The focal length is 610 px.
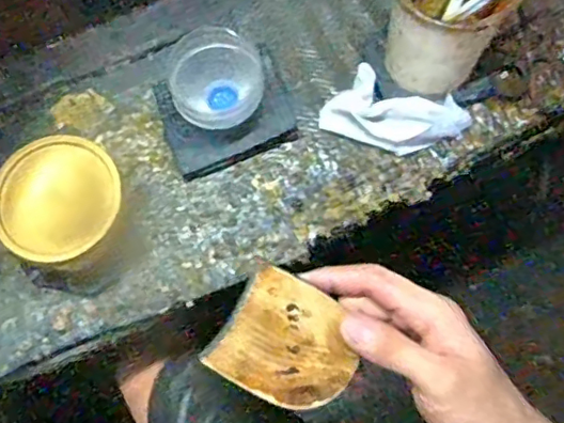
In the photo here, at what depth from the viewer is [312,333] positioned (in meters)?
0.382

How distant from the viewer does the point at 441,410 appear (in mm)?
355

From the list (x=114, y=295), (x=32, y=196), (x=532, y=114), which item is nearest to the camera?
(x=32, y=196)

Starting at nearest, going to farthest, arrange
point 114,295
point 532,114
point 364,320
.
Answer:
point 364,320
point 114,295
point 532,114

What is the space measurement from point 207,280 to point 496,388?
0.245 meters

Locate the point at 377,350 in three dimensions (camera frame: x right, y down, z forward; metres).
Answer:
(0.057, 0.083, 0.367)

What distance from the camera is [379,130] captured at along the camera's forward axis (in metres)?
0.527

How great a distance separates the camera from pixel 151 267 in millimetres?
507

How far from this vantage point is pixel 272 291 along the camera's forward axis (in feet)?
1.245

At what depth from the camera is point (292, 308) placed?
1.251 feet

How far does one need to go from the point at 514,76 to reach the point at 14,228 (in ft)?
1.461

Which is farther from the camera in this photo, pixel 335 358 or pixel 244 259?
pixel 244 259

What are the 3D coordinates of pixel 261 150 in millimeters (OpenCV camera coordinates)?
(-19, -55, 545)

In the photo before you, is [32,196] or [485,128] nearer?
[32,196]

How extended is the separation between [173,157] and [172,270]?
10.6 cm

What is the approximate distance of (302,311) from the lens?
0.380m

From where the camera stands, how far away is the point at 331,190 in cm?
53.1

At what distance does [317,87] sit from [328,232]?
0.137 m

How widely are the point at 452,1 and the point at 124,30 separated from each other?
304 mm

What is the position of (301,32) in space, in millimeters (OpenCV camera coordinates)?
(19, -173, 582)

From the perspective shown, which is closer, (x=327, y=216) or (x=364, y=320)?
(x=364, y=320)

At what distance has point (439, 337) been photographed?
0.370 metres

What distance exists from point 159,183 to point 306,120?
14.4cm
